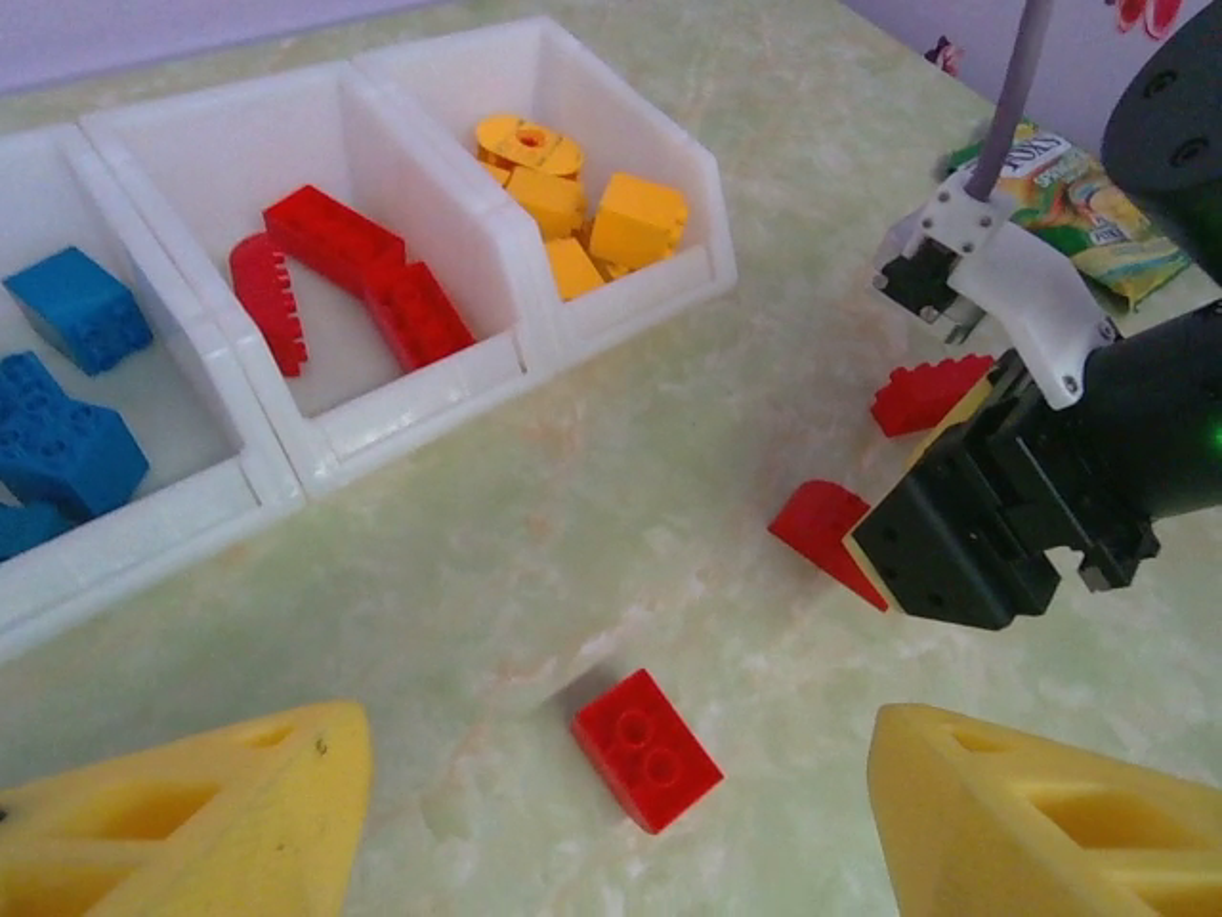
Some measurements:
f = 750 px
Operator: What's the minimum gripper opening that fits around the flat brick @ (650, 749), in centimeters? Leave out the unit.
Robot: 4.8
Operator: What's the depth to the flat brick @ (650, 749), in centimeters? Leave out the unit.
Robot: 26.5
